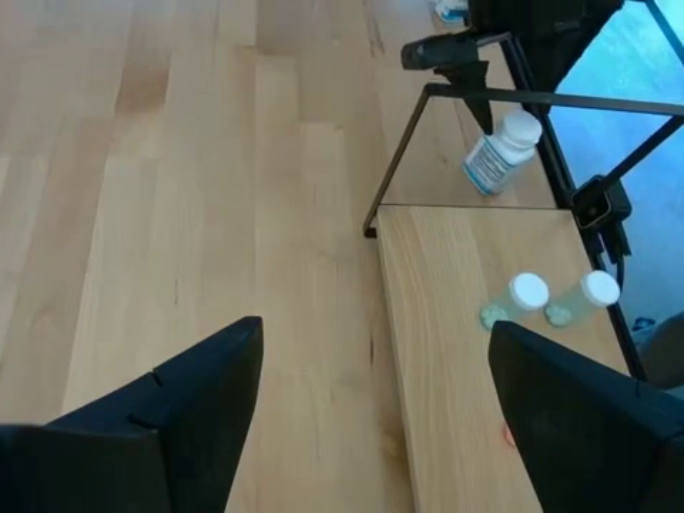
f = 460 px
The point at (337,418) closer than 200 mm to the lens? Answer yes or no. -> No
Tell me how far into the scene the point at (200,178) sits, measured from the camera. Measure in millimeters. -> 444 mm or so.
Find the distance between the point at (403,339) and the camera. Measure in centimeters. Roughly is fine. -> The depth is 36 cm.
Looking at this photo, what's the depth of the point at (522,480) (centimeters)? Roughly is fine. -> Somewhere near 32 cm.
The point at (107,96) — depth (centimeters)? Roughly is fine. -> About 47 cm from the camera.
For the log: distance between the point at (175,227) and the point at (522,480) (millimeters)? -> That's roughly 347 mm.
